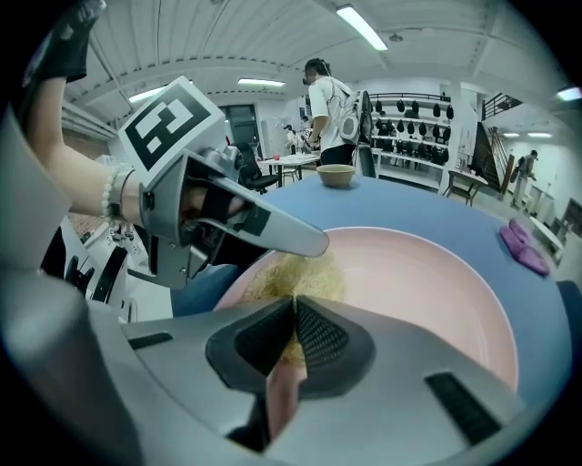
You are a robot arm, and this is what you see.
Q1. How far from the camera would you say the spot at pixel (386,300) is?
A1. 11.0 cm or so.

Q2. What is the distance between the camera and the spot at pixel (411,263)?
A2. It's 12.4 cm away.

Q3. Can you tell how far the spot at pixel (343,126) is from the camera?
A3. That's 79.4 cm.

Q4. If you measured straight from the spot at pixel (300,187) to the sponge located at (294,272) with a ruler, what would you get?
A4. It comes to 31.8 cm.

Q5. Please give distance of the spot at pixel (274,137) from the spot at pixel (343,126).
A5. approx 407.2 cm

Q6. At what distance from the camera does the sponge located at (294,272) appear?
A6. About 12.6 cm.

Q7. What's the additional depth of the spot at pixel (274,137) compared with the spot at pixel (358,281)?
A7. The spot at pixel (274,137) is 387.3 cm farther back.

